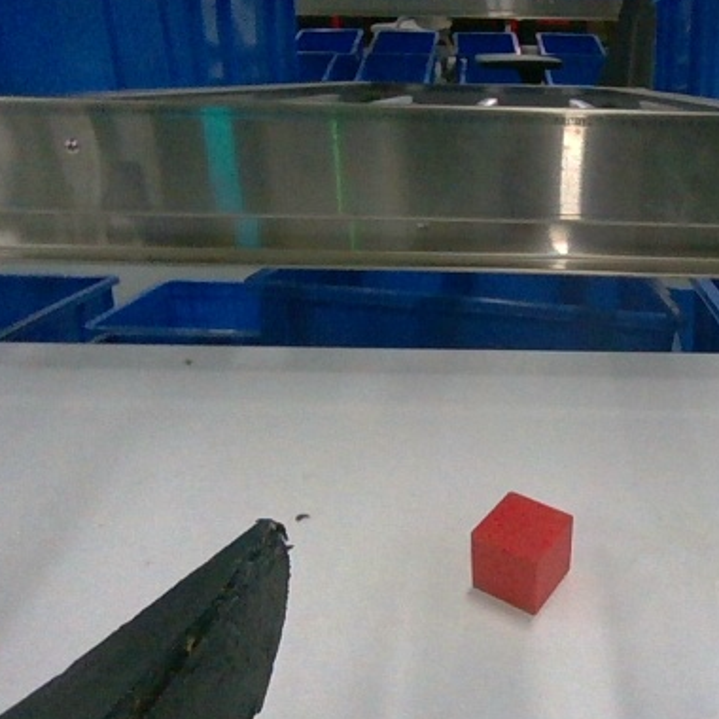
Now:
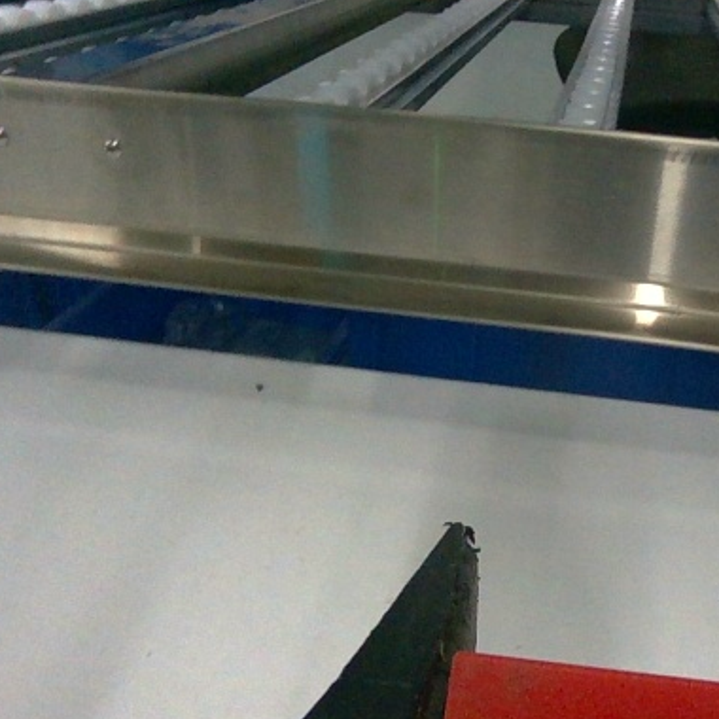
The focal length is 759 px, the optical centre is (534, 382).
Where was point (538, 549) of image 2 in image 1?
[429, 438]
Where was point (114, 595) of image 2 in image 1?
[69, 495]
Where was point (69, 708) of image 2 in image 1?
[35, 565]
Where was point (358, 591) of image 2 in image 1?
[281, 475]
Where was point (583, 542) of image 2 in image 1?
[466, 431]
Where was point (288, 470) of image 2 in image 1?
[217, 409]
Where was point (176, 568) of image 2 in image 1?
[124, 475]
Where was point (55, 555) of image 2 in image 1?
[14, 476]
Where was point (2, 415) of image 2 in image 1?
out of view
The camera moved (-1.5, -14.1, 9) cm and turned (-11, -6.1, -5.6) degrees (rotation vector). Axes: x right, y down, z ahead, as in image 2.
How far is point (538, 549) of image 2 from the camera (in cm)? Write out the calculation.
In image 1: (429, 438)
Lens distortion: small
Corrected for the turn = (429, 438) rotated by (11, 6.1, 5.6) degrees = (512, 285)
Shift in y = 285 − 549 = -264 px
Pixels from centre = 285 − 382 = -97 px
Depth = (focal length × move down − pixels from centre × move ahead) / shift = (759 × (-14.1) − (-97) × 9) / (-264) = (-10701.9 − (-873)) / (-264) = -9828.9 / (-264) = 37.2 cm
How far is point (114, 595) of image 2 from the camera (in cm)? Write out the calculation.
In image 1: (69, 495)
Lens distortion: small
Corrected for the turn = (69, 495) rotated by (11, 6.1, 5.6) degrees = (174, 307)
Shift in y = 307 − 595 = -288 px
Pixels from centre = 307 − 382 = -75 px
Depth = (focal length × move down − pixels from centre × move ahead) / shift = (759 × (-14.1) − (-75) × 9) / (-288) = (-10701.9 − (-675)) / (-288) = -10026.9 / (-288) = 34.8 cm
